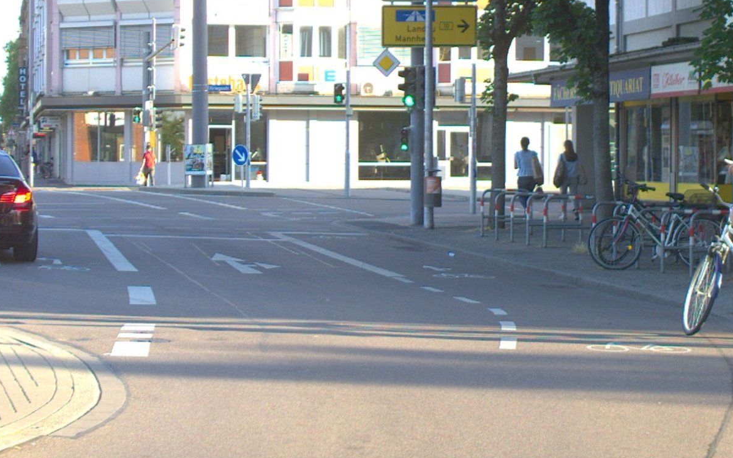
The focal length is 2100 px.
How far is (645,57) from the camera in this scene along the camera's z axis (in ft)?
124

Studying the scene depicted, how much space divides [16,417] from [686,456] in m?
3.39

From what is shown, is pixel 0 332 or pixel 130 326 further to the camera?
pixel 130 326

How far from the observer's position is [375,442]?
34.3 feet

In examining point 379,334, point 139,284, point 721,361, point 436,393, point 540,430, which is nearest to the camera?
point 540,430

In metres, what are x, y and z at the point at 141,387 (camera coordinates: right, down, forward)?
(-1.33, 0.94, 12.45)

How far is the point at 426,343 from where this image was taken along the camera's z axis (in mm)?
15896

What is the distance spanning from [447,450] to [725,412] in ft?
7.57

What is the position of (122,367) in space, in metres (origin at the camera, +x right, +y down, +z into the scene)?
(-1.59, 0.89, 13.63)

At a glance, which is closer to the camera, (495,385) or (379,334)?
(495,385)

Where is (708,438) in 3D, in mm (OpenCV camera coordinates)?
(1758, 1071, 10882)

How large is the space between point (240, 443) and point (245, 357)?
4.18 m

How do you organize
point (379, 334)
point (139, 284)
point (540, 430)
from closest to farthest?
point (540, 430) → point (379, 334) → point (139, 284)

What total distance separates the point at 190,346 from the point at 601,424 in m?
4.50

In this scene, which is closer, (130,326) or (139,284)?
(130,326)

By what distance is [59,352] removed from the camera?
47.2 feet

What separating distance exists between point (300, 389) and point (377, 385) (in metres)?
0.69

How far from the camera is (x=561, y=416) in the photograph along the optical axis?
461 inches

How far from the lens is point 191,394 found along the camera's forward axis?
12.3m

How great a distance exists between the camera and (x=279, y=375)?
13.4 metres

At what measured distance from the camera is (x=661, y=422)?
11426mm

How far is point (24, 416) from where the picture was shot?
1089 cm

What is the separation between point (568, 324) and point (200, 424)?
8.10 metres
